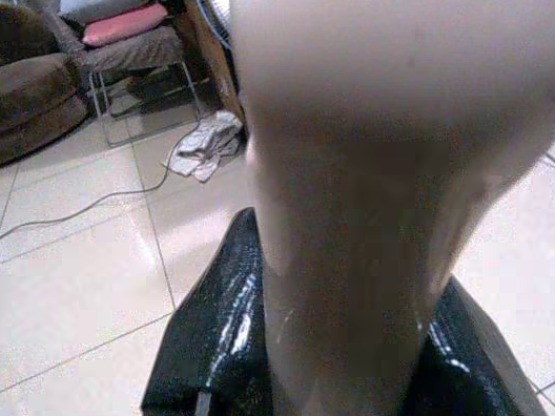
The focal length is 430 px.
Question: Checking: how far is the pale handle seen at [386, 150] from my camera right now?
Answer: 5.5 cm

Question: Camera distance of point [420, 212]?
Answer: 6.0 cm

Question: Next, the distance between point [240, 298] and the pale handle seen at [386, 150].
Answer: 3.0 cm

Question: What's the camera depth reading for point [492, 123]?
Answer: 5.6 cm

